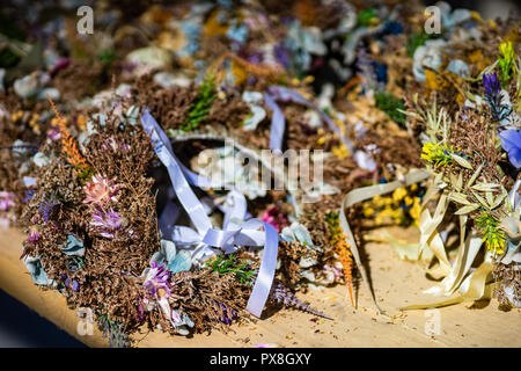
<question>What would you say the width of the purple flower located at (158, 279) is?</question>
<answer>Approx. 22 mm.</answer>
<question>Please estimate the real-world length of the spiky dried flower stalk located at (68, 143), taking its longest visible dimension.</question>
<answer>Approx. 59 mm.</answer>
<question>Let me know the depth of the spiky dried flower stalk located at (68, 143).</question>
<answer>Approx. 535 mm.</answer>
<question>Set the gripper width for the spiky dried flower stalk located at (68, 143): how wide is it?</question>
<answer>Approx. 10 mm.</answer>
